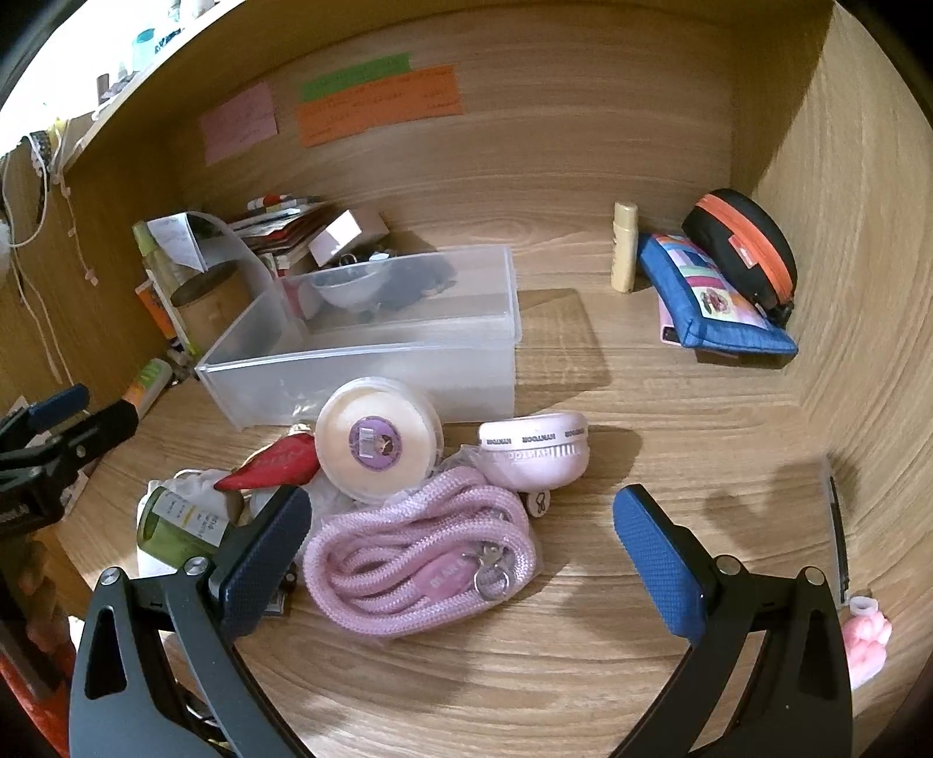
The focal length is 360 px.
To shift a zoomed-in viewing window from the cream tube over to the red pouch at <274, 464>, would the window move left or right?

left

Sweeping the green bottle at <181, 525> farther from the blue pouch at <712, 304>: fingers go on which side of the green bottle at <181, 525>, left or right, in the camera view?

right

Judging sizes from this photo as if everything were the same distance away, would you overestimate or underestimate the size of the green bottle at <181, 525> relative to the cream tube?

overestimate

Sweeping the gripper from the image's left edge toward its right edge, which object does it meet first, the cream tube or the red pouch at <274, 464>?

the red pouch

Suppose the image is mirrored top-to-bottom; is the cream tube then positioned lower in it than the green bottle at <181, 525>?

yes

